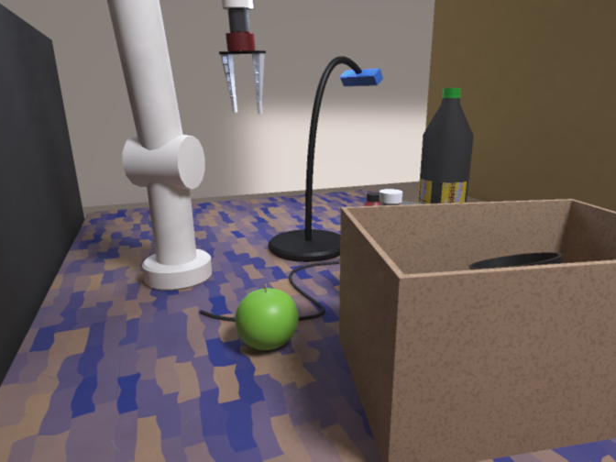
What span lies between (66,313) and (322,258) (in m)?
0.402

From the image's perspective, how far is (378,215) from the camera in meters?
0.455

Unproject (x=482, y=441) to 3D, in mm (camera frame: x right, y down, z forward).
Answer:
(142, 171, 315)

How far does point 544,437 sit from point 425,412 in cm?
11.8

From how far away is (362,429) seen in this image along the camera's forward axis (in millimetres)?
360

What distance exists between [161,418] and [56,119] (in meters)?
0.819

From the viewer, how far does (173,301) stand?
614 millimetres

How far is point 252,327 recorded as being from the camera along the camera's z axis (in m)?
0.453

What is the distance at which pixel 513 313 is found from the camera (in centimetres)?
28.2

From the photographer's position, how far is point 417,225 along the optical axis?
18.30 inches

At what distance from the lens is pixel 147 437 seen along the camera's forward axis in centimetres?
36.4

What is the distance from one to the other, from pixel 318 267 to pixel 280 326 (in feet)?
0.924

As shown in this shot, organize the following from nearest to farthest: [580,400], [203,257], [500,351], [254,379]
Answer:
[500,351] < [580,400] < [254,379] < [203,257]

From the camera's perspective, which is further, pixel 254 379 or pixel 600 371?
pixel 254 379

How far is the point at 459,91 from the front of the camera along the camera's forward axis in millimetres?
665

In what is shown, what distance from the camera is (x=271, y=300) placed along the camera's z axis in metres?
0.464

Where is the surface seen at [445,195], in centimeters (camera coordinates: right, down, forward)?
(24.1, -6.1, 68.6)

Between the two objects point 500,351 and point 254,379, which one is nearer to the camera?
point 500,351

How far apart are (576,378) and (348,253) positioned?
22.8cm

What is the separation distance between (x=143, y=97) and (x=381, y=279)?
0.444 meters

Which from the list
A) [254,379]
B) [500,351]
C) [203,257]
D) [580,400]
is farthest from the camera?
[203,257]

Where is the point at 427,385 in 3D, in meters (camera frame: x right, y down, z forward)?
(0.089, 0.115, 0.292)
